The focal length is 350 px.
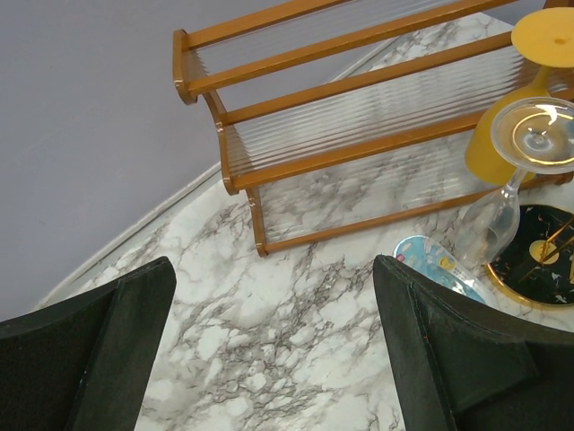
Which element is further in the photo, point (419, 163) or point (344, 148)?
point (419, 163)

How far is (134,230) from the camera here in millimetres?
685

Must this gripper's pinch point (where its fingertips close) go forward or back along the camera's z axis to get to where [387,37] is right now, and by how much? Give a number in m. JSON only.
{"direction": "forward", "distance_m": 0.210}

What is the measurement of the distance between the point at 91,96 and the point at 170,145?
15.6 centimetres

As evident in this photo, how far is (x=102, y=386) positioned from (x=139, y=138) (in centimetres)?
55.8

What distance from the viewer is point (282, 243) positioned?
568 mm

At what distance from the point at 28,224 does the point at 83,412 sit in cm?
60.6

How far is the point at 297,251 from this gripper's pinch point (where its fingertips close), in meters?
0.439

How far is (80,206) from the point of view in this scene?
0.595 m

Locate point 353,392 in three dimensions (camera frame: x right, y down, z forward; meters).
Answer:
(0.086, 0.234, 0.475)

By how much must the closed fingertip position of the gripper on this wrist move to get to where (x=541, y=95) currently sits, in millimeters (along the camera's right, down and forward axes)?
(248, -138, 185)

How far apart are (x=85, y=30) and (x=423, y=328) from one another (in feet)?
1.720

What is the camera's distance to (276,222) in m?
0.621

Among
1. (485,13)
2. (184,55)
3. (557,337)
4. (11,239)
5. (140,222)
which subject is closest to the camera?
(557,337)

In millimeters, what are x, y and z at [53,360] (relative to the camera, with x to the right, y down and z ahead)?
(-49, 29, 72)

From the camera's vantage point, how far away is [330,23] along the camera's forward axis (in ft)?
1.295

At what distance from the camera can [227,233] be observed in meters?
0.633

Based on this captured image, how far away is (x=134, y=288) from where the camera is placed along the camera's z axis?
11.1 cm

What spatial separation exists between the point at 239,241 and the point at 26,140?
1.118 ft

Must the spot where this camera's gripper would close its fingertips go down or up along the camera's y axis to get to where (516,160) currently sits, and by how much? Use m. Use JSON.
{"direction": "up", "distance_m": 0.061}

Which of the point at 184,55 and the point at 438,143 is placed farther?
the point at 438,143

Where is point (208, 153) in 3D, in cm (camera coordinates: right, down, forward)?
(-16.1, -13.0, 69.0)

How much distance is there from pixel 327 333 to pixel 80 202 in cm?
46.0

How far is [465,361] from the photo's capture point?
74 mm

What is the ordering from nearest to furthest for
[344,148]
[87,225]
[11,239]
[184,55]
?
[184,55] → [344,148] → [11,239] → [87,225]

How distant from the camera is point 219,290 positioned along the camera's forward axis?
1.922ft

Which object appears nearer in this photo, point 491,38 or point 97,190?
point 491,38
